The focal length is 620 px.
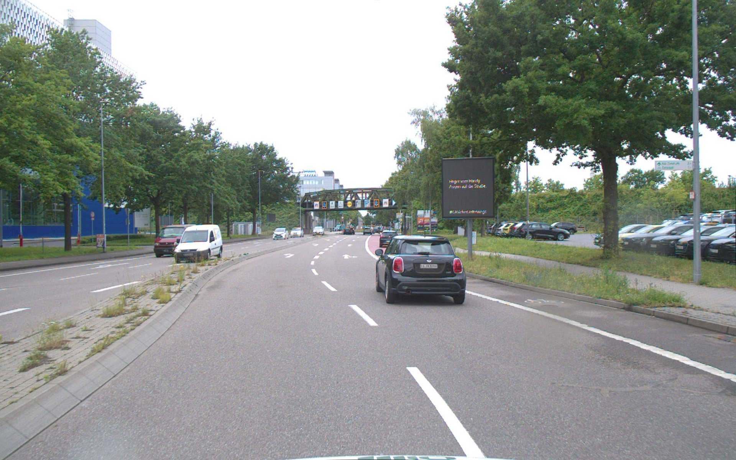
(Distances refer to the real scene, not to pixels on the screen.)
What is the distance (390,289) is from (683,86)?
19343mm

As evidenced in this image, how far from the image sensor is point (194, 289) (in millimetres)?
14818

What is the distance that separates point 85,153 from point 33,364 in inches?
1446

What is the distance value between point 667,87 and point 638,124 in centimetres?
835

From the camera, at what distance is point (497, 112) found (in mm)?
22272

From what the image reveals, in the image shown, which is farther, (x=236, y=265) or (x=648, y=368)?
(x=236, y=265)

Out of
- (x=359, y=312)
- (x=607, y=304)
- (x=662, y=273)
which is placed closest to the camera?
(x=359, y=312)

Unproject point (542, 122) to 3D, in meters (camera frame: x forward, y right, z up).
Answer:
(23.30, 6.35, 3.74)

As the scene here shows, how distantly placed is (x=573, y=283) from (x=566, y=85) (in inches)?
464

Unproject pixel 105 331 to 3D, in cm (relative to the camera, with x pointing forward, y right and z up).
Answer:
(830, -361, -134)

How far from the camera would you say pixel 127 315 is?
9.77 metres

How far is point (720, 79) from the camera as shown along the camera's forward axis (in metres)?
24.4

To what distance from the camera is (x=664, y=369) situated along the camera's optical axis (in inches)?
276

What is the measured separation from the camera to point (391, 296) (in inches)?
500

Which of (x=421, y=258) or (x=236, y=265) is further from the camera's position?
(x=236, y=265)

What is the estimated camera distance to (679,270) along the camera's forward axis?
1952cm

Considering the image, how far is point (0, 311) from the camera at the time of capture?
12.7m

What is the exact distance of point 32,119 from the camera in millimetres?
35925

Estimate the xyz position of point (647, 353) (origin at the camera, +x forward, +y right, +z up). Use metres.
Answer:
(7.96, 3.51, -1.56)

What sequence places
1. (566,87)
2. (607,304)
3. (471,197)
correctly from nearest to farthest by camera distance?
(607,304)
(566,87)
(471,197)

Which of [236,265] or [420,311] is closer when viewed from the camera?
[420,311]

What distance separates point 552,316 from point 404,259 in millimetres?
3033

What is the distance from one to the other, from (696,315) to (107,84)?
47.3 m
